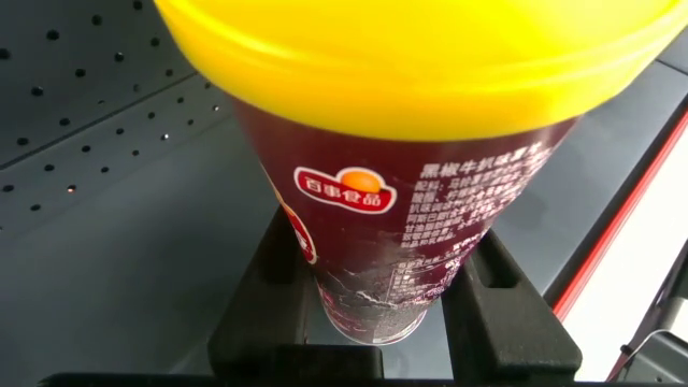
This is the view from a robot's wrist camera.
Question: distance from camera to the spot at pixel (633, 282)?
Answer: Maybe 16.1 inches.

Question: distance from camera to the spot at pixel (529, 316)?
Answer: Maybe 3.0 inches.

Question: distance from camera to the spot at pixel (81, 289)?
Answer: Maybe 9.0 inches.

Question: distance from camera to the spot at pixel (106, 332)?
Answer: Maybe 8.5 inches.

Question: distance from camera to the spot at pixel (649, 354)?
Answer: Maybe 14.6 inches.

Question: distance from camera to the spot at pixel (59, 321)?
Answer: Maybe 8.5 inches.

